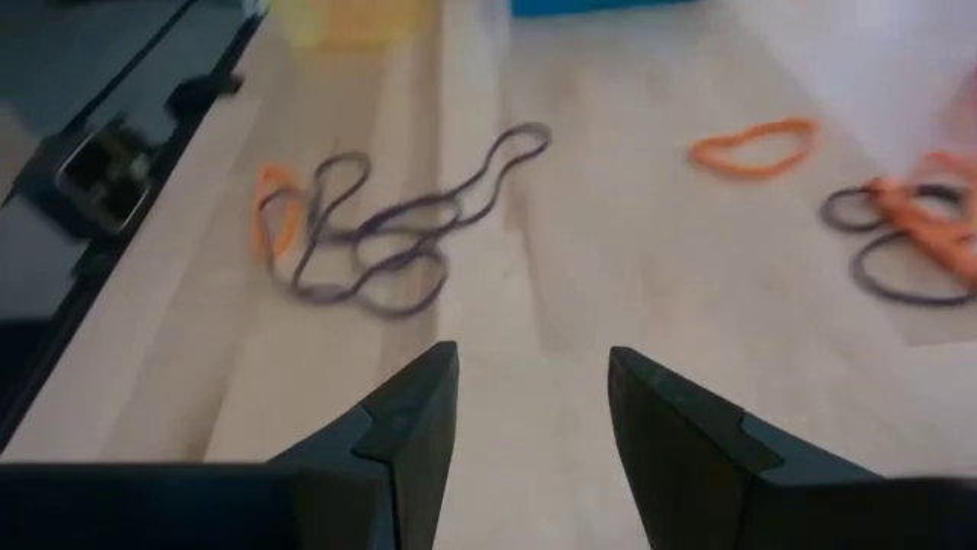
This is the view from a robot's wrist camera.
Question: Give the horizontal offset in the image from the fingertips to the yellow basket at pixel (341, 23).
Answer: 14 cm to the left

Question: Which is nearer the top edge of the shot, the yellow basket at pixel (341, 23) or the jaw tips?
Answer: the yellow basket at pixel (341, 23)

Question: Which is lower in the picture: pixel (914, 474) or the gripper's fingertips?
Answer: pixel (914, 474)

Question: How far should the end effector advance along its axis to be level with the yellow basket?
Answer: 36 cm

